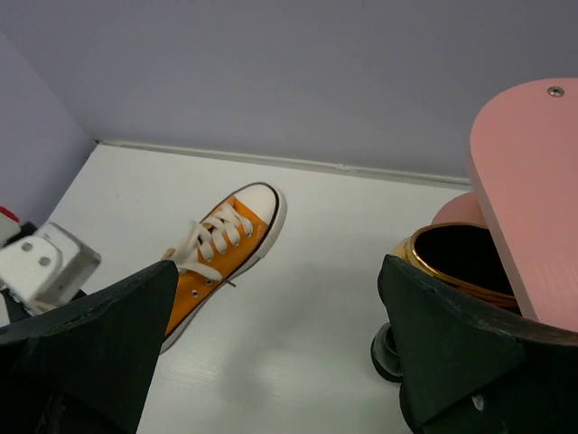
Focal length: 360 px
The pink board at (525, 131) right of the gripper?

Yes.

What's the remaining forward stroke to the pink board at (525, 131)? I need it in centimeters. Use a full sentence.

The fingertips would draw even with the pink board at (525, 131) after a forward move of 15.0 cm.

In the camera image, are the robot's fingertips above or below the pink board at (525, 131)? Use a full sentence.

In the camera image, the robot's fingertips are below the pink board at (525, 131).

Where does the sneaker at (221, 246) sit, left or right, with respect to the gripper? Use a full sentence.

The sneaker at (221, 246) lies to the gripper's left.

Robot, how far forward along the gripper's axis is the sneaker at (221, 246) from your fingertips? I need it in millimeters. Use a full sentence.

Measured along the approach axis, the fingertips are short of the sneaker at (221, 246) by 146 mm.

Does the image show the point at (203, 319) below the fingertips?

Yes.

